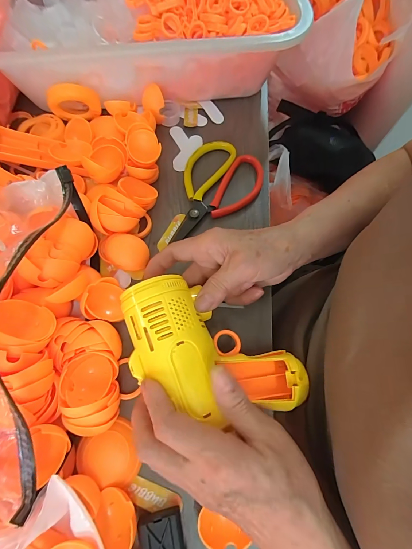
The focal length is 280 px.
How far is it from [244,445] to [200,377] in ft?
0.17

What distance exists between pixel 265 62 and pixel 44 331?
0.37m

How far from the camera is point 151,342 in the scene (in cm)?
20.8

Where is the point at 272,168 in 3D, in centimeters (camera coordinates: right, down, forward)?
(14.6, -23.4, 61.0)

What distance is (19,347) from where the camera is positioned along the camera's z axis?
0.661 ft

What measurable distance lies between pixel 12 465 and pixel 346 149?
0.67 metres

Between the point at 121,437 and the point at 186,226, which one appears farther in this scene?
the point at 186,226

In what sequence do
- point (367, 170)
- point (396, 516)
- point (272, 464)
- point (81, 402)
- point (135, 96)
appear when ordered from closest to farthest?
point (396, 516), point (272, 464), point (81, 402), point (367, 170), point (135, 96)

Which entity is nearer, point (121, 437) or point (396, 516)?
point (396, 516)

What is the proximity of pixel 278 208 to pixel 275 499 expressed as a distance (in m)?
0.42

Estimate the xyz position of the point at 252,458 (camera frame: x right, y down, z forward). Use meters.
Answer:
(0.027, 0.106, 0.160)

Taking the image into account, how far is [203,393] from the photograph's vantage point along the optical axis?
0.646ft

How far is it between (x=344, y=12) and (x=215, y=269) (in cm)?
49.7

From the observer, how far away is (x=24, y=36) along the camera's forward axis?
0.30 metres

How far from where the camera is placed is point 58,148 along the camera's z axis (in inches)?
12.17

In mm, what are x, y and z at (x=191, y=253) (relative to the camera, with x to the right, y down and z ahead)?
(-13, -18, 240)

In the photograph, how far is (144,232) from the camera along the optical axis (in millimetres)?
301

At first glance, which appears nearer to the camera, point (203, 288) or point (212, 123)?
point (203, 288)

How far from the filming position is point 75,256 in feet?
0.82

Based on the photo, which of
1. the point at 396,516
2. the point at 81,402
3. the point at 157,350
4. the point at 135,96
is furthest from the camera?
the point at 135,96

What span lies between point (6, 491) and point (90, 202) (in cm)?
24.1

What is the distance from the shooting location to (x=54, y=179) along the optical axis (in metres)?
0.26

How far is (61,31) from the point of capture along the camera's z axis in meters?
0.31
